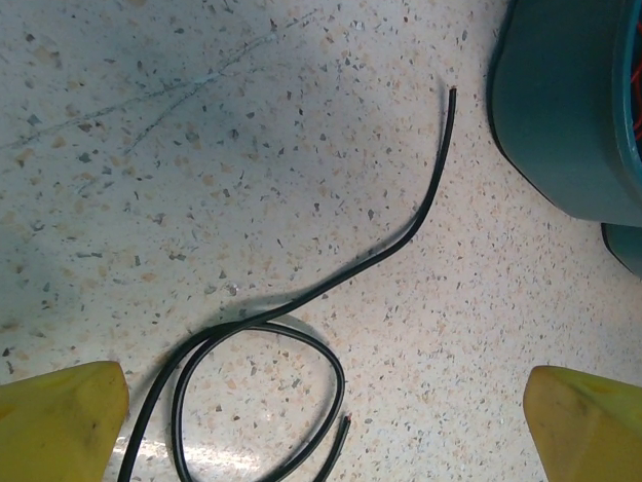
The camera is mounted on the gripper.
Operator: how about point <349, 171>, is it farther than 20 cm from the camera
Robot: Nope.
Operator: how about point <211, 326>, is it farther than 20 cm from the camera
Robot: Nope.
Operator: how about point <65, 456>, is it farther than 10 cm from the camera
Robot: Nope.
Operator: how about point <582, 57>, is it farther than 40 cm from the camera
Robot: Nope.
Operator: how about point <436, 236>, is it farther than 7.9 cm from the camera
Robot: Yep.
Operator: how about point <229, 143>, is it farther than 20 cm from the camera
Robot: Nope.
